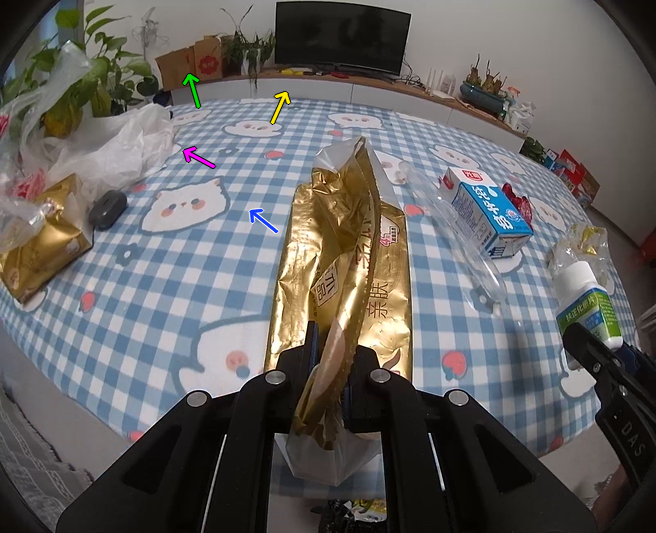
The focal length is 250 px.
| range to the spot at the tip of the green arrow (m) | 0.964 |
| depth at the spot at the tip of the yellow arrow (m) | 1.136 |
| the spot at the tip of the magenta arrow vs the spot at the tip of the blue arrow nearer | spot at the tip of the blue arrow |
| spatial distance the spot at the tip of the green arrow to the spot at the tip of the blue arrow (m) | 1.465 |
